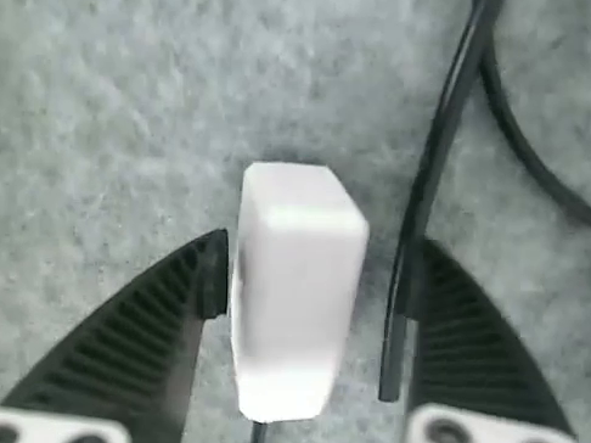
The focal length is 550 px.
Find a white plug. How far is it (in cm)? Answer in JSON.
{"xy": [298, 282], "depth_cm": 11.4}
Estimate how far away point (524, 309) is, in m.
0.147
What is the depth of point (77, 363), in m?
0.088
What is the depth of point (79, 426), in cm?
7.1
